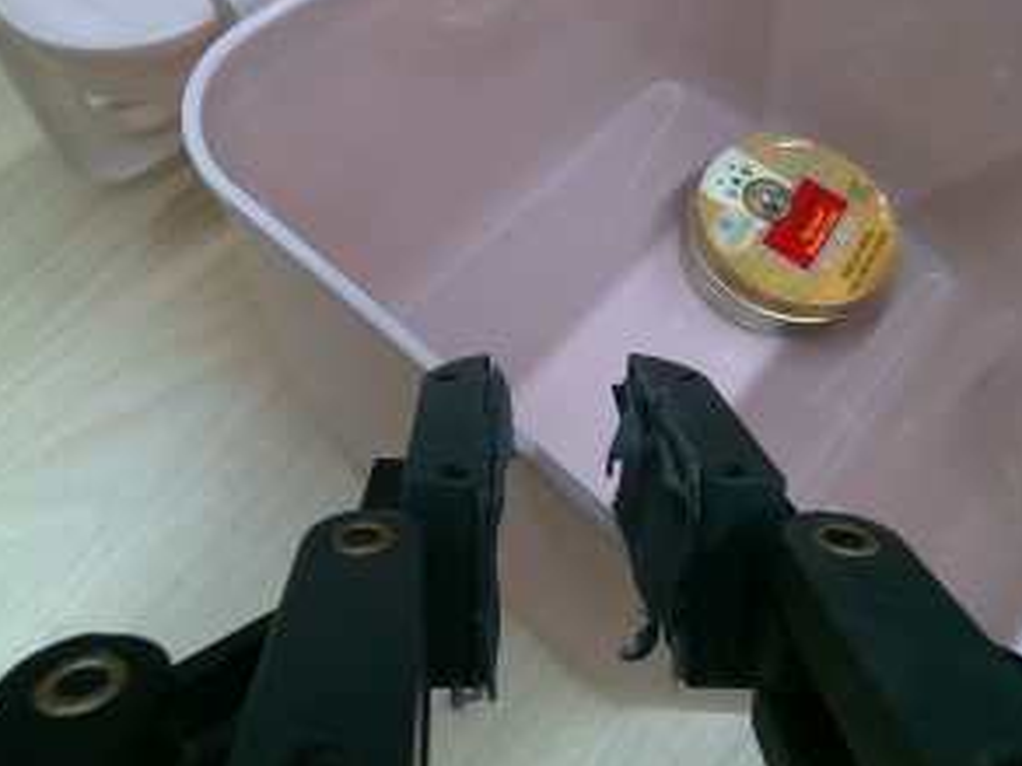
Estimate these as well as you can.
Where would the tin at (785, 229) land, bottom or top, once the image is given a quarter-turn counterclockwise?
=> top
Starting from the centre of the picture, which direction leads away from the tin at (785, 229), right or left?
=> left
